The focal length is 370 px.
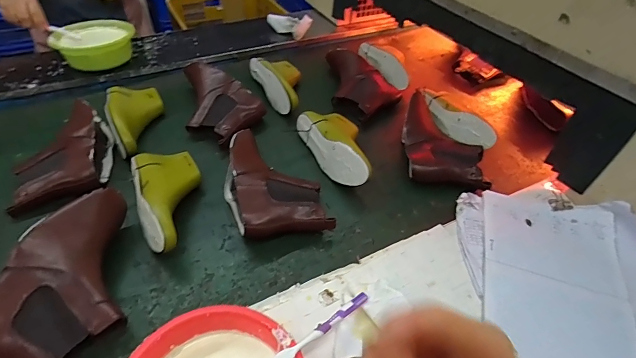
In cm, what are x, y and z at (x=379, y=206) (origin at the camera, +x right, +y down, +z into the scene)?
(11.6, 5.2, 69.3)

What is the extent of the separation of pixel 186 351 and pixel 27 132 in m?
0.733

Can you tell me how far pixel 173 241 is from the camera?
0.549m

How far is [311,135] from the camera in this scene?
0.778 metres

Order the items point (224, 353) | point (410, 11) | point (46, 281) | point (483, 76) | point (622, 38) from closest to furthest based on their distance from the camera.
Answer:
1. point (224, 353)
2. point (46, 281)
3. point (622, 38)
4. point (410, 11)
5. point (483, 76)

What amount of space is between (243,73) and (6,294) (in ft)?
2.262

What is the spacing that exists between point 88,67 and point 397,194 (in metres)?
0.817

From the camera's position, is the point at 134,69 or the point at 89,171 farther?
the point at 134,69

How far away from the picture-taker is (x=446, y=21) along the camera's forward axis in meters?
0.819

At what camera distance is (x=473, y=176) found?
0.700 metres

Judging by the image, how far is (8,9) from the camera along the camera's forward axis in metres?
0.855

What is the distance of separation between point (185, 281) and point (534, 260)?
1.771 feet

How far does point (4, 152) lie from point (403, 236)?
83.9 centimetres

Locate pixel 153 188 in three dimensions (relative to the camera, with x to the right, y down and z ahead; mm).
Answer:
(-269, 16, 596)

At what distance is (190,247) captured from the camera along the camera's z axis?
607 millimetres

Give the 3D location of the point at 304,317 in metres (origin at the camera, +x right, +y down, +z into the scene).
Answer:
(-0.018, 0.188, 0.496)

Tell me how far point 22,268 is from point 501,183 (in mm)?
831

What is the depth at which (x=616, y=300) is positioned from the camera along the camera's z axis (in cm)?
53.2

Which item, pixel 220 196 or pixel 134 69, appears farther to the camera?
pixel 134 69

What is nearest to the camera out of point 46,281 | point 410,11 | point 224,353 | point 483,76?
point 224,353

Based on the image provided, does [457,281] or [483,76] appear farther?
[483,76]

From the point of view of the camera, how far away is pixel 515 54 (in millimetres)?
697

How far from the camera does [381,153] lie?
31.53 inches
